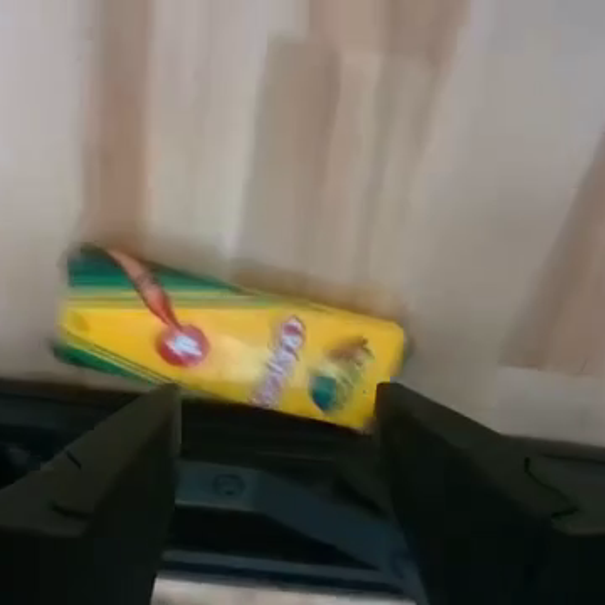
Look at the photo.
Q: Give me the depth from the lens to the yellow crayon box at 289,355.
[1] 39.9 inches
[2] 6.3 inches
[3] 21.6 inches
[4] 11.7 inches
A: [2] 6.3 inches
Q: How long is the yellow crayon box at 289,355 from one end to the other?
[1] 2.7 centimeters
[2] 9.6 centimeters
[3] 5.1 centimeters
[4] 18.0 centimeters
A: [2] 9.6 centimeters
